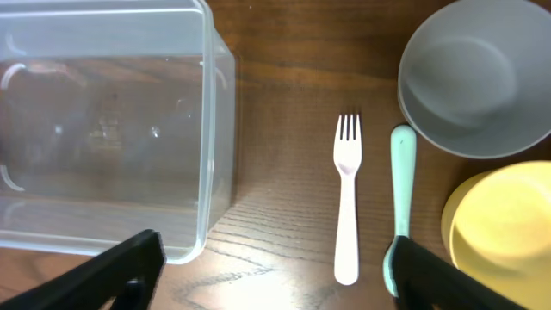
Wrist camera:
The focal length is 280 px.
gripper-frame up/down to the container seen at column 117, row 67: up: 31 mm
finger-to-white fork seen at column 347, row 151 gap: 187 mm
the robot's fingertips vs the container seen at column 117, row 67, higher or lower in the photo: lower
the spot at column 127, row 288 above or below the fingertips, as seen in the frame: below
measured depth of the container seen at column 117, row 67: 301 mm
